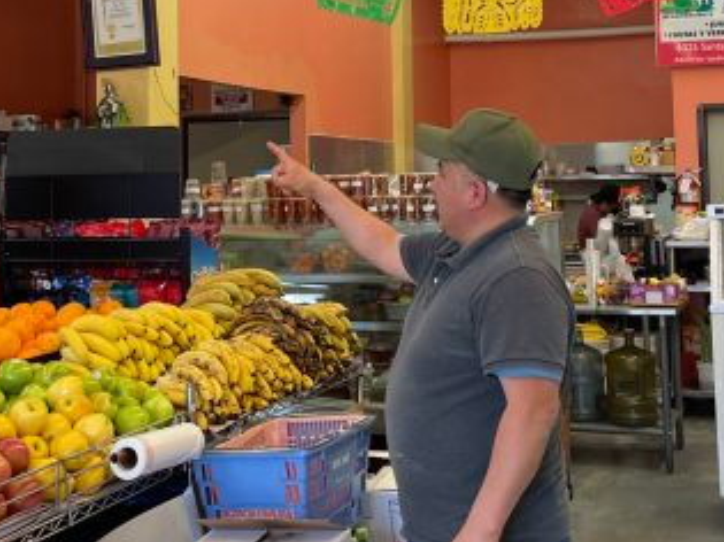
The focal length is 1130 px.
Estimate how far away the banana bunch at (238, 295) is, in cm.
422.7
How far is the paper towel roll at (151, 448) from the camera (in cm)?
236.5
